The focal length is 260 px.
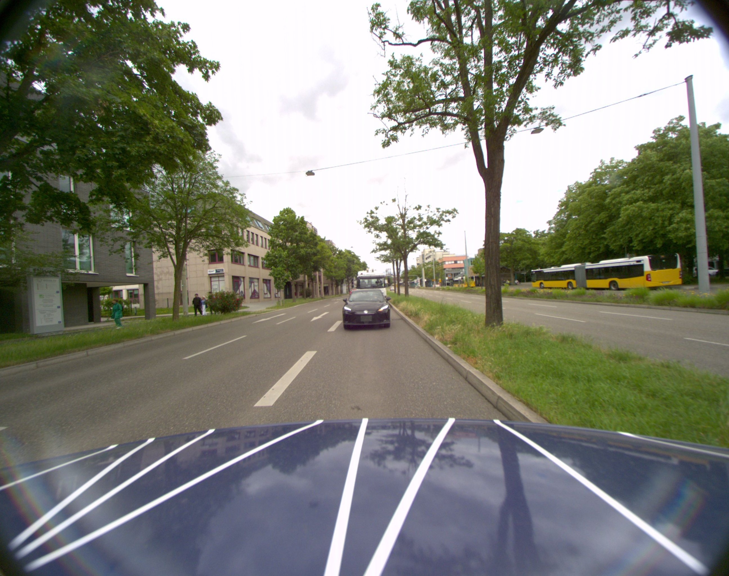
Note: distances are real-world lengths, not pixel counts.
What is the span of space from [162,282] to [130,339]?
28830mm

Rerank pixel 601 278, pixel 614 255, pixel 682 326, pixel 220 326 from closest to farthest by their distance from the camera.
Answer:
pixel 682 326 → pixel 220 326 → pixel 601 278 → pixel 614 255

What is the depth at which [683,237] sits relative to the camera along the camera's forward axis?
66.6 feet

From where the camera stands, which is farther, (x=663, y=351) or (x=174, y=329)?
(x=174, y=329)

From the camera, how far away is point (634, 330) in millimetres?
8662

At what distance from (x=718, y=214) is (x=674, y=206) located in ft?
10.5

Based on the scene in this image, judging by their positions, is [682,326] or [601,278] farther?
[601,278]

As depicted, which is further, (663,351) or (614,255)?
(614,255)

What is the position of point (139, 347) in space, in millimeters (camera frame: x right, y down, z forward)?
(-7310, 1835, 8274)

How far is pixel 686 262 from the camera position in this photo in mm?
23673

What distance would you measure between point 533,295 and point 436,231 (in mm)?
11150

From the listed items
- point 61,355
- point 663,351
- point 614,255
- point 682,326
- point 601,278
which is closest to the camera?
point 663,351

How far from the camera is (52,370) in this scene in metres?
6.02

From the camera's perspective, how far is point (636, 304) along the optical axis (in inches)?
559

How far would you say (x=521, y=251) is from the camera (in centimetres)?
5826

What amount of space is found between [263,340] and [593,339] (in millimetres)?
10387

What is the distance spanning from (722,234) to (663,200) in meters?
5.12

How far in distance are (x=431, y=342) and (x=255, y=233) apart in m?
36.3

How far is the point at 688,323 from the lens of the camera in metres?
9.74

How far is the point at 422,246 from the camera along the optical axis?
28.6 metres

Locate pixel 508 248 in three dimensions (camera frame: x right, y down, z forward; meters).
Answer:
(30.33, -9.01, 54.32)

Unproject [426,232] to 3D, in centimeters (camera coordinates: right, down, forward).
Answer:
(594, -574, 2510)

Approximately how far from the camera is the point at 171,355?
713 centimetres
